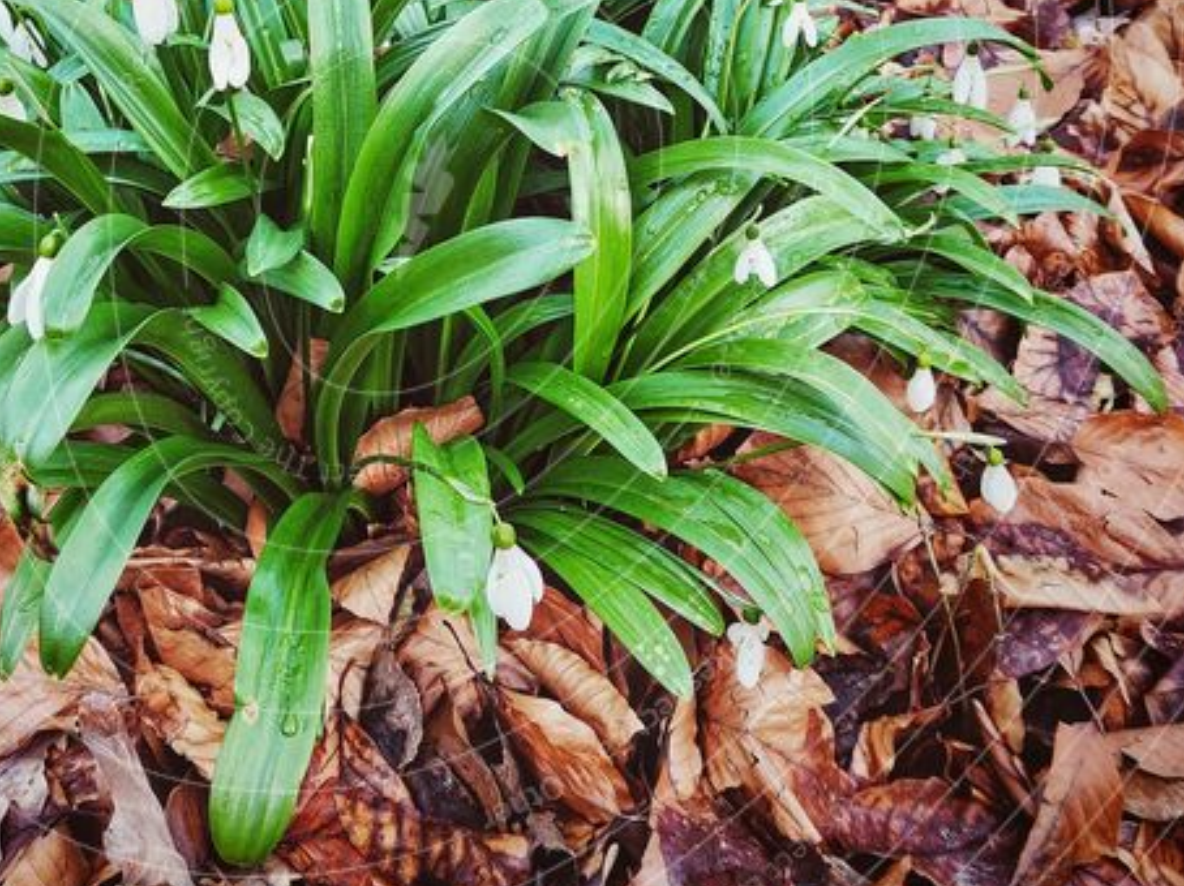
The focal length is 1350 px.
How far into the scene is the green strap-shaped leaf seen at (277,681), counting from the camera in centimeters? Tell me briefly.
Looks like 35.6 centimeters.
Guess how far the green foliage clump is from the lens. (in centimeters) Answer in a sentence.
I'd estimate 46.0 centimeters.
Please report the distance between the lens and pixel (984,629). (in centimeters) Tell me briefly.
Close to 42.3 centimeters.
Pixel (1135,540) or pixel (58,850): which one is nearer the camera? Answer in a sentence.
Pixel (58,850) is closer.
